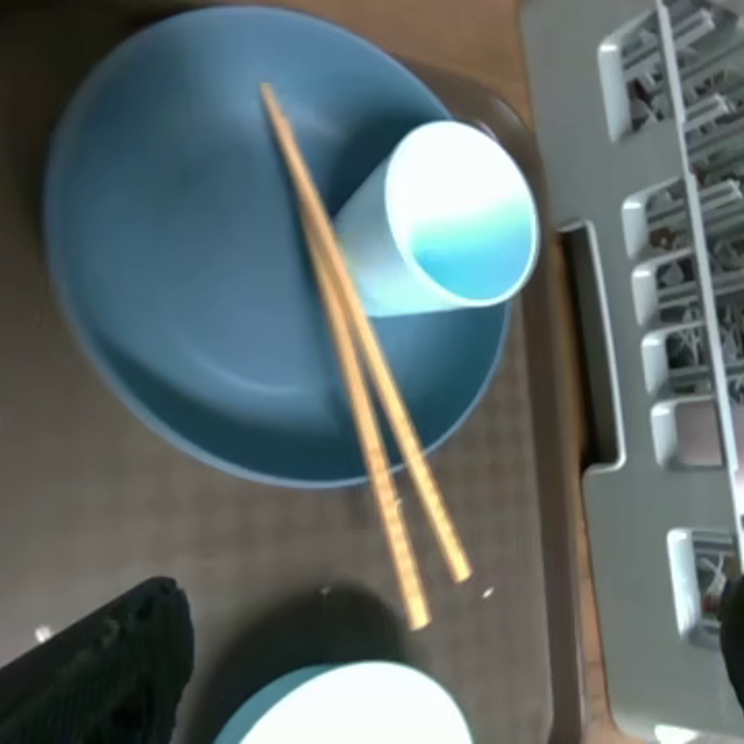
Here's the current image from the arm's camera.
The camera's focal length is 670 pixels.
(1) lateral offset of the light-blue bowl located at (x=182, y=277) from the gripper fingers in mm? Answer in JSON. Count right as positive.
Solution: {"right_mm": -115}
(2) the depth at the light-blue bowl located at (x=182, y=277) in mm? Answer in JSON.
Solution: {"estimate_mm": 289}
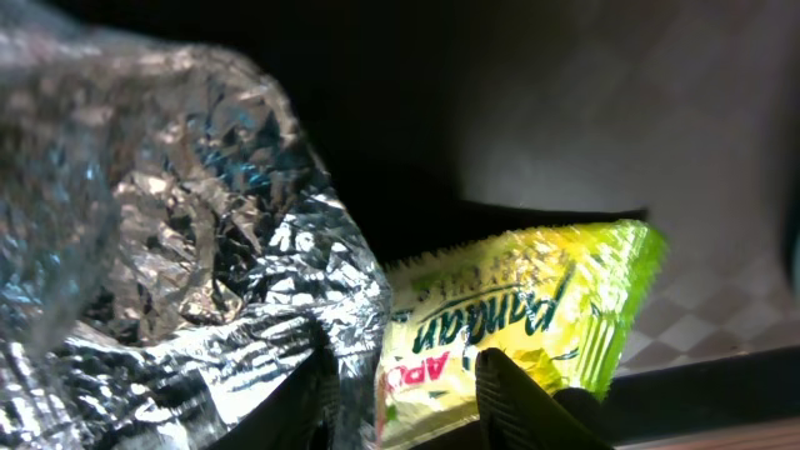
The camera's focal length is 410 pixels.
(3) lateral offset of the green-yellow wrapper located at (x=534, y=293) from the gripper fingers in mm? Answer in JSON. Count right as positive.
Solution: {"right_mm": 33}
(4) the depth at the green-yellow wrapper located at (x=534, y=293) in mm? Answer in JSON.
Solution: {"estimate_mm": 98}
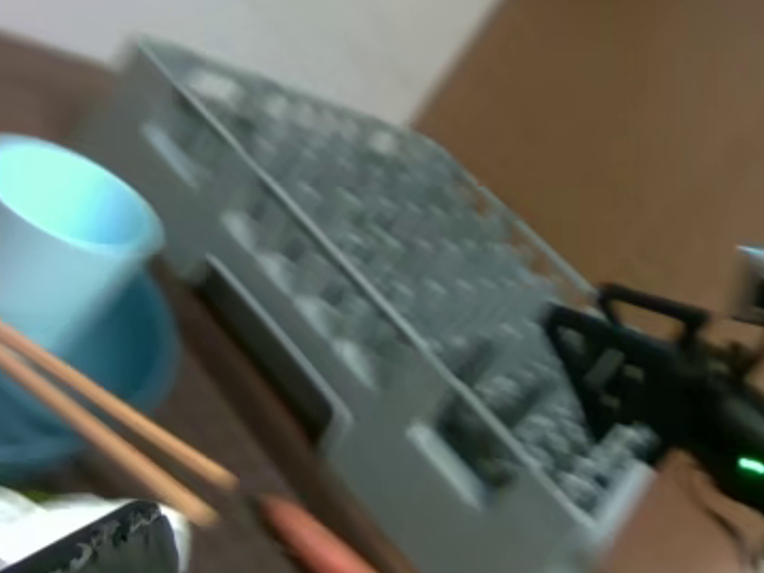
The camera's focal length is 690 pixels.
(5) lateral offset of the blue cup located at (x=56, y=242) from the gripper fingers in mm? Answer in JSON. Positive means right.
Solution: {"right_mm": -176}
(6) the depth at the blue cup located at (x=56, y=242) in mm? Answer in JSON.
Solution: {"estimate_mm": 282}
